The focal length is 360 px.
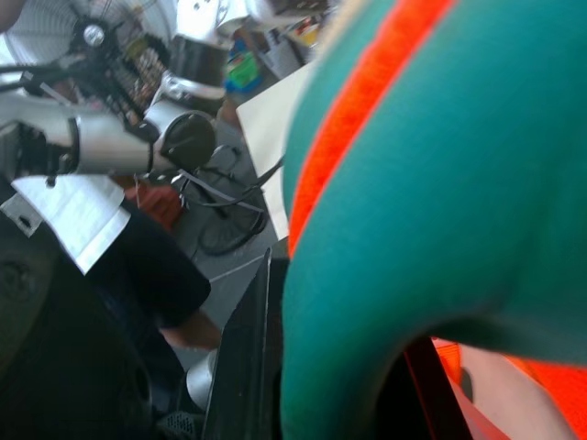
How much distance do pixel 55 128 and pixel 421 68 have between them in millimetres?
349

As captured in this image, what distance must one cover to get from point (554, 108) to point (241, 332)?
58 millimetres

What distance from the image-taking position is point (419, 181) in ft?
0.15

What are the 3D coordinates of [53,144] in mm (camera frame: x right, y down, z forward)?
(-204, -65, 311)

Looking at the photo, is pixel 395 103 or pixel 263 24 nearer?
pixel 395 103

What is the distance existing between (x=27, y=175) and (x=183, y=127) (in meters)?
0.14

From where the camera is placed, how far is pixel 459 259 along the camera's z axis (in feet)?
0.15

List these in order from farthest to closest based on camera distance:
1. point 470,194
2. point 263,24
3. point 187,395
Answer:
point 187,395 > point 263,24 > point 470,194

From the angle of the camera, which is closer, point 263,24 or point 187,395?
point 263,24

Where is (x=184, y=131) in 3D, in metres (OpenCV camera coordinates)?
(-0.106, -0.090, 0.368)

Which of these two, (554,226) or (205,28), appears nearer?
(554,226)

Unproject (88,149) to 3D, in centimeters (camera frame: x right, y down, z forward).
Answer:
(-18.4, -6.4, 32.9)

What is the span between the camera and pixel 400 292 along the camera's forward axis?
0.05 m

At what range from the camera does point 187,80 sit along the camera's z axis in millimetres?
363

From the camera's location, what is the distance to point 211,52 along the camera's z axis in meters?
0.35

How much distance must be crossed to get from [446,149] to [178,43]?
0.37m

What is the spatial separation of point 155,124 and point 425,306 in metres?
0.36

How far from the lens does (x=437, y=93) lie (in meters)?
0.05

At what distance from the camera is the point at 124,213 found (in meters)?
0.68

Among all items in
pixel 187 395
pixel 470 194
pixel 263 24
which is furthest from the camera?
pixel 187 395

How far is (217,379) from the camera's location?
0.06 meters

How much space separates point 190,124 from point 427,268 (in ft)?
1.18

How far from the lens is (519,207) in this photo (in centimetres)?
4.7
